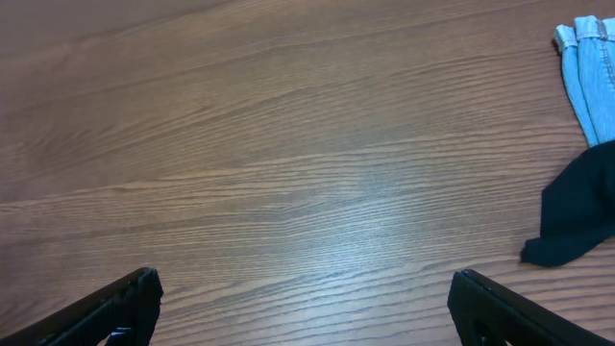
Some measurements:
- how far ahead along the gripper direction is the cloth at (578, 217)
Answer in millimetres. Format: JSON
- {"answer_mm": 215}
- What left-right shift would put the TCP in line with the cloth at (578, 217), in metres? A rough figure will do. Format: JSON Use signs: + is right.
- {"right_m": 0.30}
